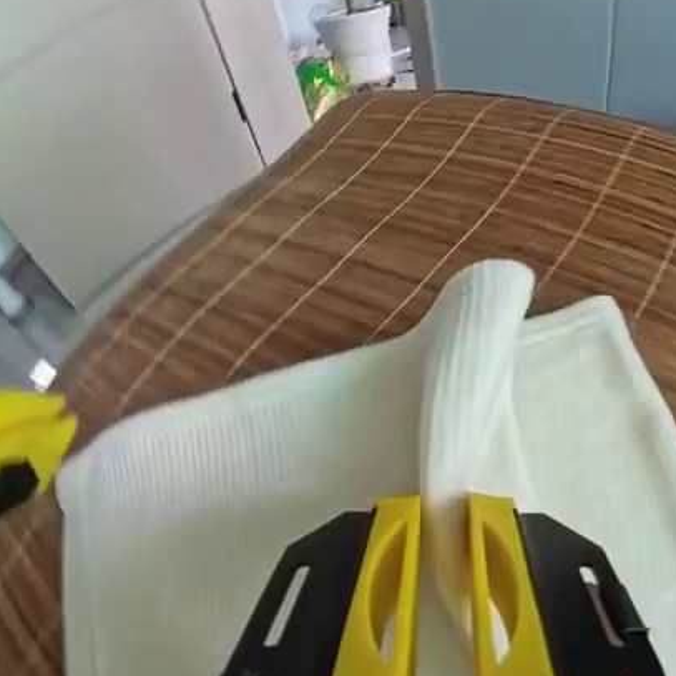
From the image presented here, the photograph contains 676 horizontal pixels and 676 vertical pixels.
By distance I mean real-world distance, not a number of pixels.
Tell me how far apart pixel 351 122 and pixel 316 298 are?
23.8 centimetres

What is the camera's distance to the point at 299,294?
12.13 inches

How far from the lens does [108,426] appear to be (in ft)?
0.949

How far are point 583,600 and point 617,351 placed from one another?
16.5cm

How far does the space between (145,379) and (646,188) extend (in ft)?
1.154

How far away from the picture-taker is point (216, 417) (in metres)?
0.248

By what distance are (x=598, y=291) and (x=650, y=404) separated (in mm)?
84

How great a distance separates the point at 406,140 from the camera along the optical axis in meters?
0.397

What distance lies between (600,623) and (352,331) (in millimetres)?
221

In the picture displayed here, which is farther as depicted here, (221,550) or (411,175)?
(411,175)

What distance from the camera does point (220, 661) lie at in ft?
0.556

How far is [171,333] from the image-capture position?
327 mm

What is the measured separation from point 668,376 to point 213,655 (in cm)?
25.6

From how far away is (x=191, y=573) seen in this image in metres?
0.202

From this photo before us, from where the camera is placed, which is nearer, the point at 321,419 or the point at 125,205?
the point at 321,419

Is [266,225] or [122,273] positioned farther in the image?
[122,273]

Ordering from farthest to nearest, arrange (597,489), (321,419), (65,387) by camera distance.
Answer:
(65,387)
(321,419)
(597,489)

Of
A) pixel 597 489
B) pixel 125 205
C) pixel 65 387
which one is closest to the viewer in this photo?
pixel 597 489

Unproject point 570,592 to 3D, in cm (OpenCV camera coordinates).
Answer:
(4.2, 4.4, 6.8)

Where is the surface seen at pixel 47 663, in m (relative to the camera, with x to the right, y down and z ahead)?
(-0.176, 0.154, 0.194)

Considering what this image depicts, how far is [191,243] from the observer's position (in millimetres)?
403

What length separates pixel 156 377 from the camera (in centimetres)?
30.1

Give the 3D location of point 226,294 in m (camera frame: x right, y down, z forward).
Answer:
(-0.077, -0.032, 0.334)
